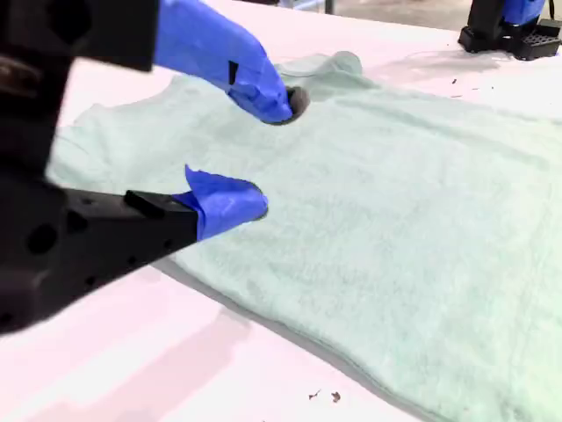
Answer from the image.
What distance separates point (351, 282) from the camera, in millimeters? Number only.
142
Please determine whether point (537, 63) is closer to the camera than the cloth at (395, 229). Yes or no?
no
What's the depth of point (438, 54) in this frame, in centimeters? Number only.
38.8
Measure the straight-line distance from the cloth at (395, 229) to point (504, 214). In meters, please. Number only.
0.052
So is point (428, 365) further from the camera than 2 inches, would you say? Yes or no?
yes
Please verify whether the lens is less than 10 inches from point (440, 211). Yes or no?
yes
